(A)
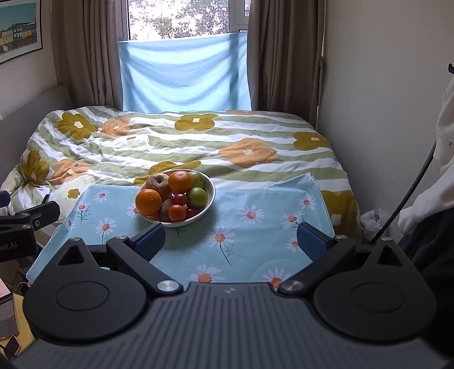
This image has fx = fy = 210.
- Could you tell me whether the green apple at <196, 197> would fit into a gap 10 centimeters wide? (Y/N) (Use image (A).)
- Y
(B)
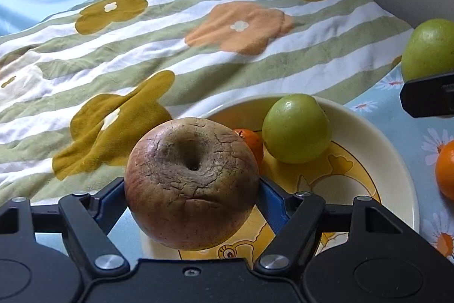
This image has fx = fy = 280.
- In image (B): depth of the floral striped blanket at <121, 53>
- ~71.7 centimeters
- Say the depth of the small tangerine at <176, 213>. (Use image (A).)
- ~43.2 centimeters
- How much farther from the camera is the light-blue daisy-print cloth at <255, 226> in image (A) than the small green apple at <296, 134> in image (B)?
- 27.0 centimeters
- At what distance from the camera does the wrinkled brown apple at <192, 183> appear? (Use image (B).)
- ~11.6 centimeters
